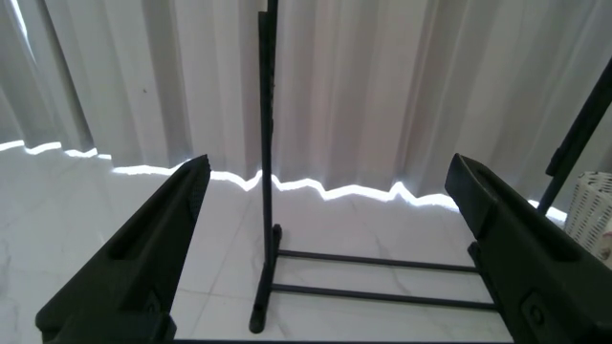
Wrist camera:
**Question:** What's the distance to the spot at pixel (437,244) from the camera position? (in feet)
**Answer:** In camera coordinates, the spot at pixel (437,244) has a depth of 3.8 feet.

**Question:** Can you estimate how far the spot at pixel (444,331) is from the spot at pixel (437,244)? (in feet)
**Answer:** The estimated distance from the spot at pixel (444,331) to the spot at pixel (437,244) is 1.2 feet.

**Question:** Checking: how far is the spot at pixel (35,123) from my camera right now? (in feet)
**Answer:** The camera sees the spot at pixel (35,123) at a depth of 4.8 feet.

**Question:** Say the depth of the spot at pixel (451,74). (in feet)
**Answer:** In this image, the depth of the spot at pixel (451,74) is roughly 3.5 feet.

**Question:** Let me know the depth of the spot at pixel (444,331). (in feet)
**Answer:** The spot at pixel (444,331) lies at roughly 2.8 feet from the camera.

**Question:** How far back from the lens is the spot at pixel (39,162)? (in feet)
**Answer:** From where the picture was taken, the spot at pixel (39,162) is about 4.6 feet away.

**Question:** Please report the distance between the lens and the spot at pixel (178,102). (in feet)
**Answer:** In camera coordinates, the spot at pixel (178,102) has a depth of 4.2 feet.

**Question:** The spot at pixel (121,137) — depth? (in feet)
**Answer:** The distance between the lens and the spot at pixel (121,137) is 4.5 feet.

